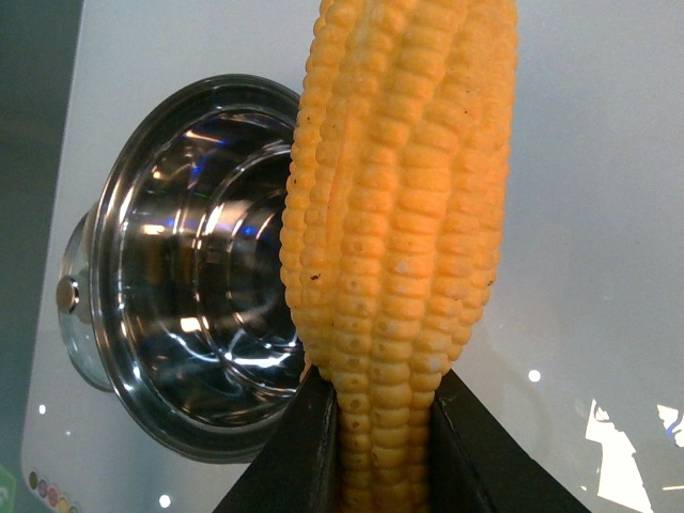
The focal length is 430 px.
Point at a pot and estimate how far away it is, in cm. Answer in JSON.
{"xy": [119, 258], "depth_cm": 33.1}
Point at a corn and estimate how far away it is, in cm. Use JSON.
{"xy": [395, 236], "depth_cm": 7.5}
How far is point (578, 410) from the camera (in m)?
0.276
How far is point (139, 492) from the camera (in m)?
0.492
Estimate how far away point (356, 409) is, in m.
0.077
